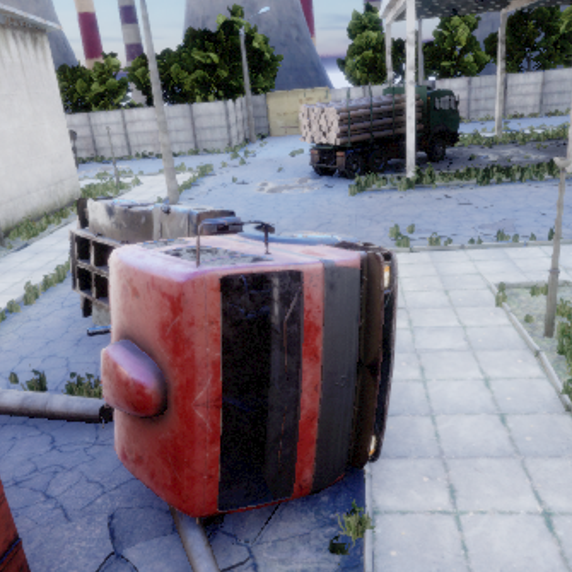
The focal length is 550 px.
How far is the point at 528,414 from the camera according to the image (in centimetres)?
814

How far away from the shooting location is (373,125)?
86.3 ft

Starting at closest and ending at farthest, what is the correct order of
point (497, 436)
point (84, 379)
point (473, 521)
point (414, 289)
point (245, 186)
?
point (473, 521)
point (497, 436)
point (84, 379)
point (414, 289)
point (245, 186)

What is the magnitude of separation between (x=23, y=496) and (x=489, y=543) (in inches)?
235

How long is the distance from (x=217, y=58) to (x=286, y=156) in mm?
12550

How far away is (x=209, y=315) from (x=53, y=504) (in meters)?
3.84

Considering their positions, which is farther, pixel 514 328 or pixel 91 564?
pixel 514 328

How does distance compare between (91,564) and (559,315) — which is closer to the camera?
(91,564)

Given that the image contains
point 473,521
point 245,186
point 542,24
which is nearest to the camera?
point 473,521

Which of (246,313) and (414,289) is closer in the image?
(246,313)

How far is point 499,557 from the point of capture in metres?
5.86

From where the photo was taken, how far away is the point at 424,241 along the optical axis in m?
16.5

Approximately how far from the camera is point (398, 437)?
311 inches

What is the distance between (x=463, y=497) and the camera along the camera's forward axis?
22.0 ft

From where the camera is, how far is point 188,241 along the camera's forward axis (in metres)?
6.90

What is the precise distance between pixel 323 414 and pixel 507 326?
5998 mm

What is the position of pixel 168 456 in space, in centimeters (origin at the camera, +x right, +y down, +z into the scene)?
(-130, 188, 607)

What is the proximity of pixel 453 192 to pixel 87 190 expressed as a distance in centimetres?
1916

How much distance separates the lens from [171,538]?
649 centimetres

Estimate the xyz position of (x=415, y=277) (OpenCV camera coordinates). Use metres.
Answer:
(3.29, -0.23, 13.78)

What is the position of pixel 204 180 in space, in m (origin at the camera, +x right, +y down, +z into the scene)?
(-4.59, -6.00, 30.75)

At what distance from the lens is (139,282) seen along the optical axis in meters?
5.95

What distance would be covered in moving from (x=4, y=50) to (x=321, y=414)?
74.0 ft
